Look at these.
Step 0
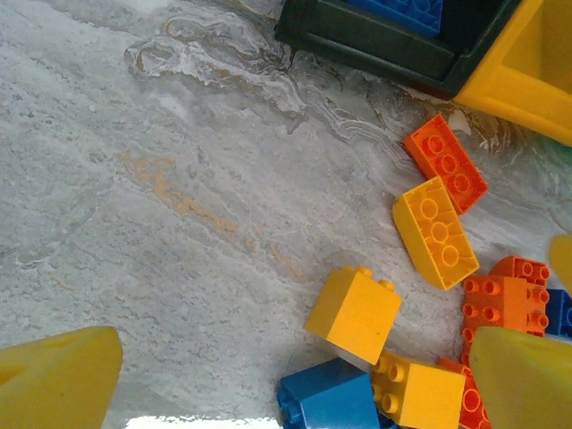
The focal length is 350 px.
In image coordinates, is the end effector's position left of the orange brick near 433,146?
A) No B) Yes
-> B)
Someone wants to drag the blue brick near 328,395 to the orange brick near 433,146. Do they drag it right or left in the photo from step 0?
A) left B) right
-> B)
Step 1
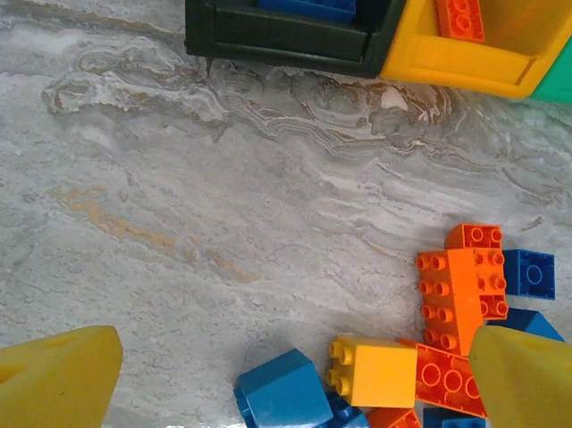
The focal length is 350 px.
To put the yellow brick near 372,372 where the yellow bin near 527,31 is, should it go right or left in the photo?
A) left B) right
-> B)
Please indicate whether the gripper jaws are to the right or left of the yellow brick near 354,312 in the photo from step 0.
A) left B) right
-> A)
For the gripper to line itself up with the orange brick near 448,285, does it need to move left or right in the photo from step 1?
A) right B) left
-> A)
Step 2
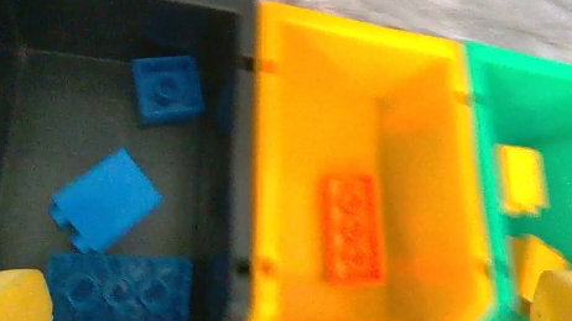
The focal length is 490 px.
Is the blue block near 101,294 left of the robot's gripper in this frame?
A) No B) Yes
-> B)
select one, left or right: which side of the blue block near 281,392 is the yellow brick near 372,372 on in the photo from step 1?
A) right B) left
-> A)
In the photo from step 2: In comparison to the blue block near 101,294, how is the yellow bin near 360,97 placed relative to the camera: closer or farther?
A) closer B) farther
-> B)
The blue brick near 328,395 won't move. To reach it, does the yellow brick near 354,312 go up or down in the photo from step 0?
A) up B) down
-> B)
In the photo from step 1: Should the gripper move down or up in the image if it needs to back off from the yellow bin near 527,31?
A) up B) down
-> B)
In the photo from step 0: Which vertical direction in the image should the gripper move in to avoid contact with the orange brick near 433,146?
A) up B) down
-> B)
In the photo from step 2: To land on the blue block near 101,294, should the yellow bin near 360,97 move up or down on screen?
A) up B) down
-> B)
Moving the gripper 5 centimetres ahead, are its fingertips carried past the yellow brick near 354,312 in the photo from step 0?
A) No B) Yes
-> A)
